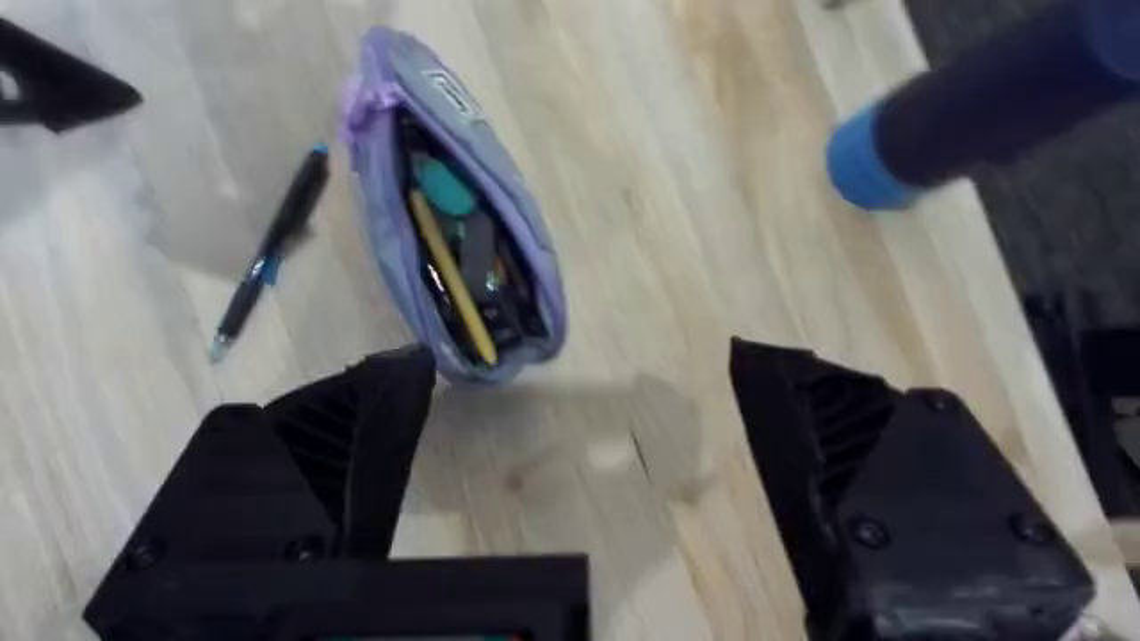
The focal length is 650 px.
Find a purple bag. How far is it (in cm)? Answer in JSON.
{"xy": [401, 88], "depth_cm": 33.9}
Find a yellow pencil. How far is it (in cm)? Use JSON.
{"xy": [469, 303], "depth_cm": 38.7}
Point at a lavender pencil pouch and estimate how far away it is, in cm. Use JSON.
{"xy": [417, 132], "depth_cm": 36.5}
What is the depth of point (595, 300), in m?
0.441
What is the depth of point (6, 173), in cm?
38.9
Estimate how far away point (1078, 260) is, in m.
1.533
